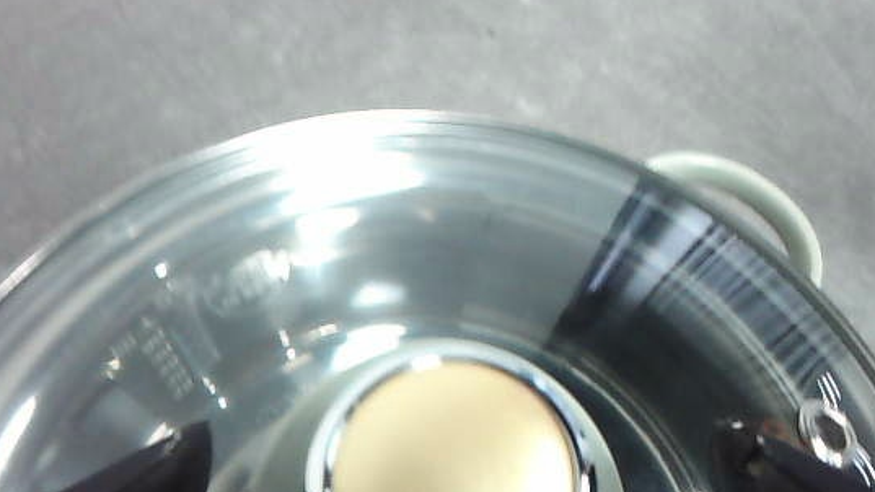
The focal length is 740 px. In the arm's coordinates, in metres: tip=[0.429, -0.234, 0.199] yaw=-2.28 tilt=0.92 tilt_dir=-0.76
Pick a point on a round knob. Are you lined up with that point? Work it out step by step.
Round knob: at (455, 487)
Where the gripper would land, going straight down: (462, 442)
Error right in the image ~ -0.002 m
Error up in the image ~ -0.012 m
Image right, in the arm's axes = (cos(yaw), sin(yaw)) = (cos(-2.28), sin(-2.28)) = (-0.651, -0.759)
Image up, in the arm's axes = (-sin(yaw), cos(yaw)) = (0.759, -0.651)
Move = error right * image right + error up * image up = -0.002 * (-0.651, -0.759) + (-0.012) * (0.759, -0.651) = (-0.008, 0.009) m
New position = tip + move = (0.429, -0.234) + (-0.008, 0.009) = (0.421, -0.225) m
Length of the move = sqrt((-0.008)**2 + 0.009**2) = 0.012 m
Lined up (within 0.02 m)? 0.012 < 0.02, so yes
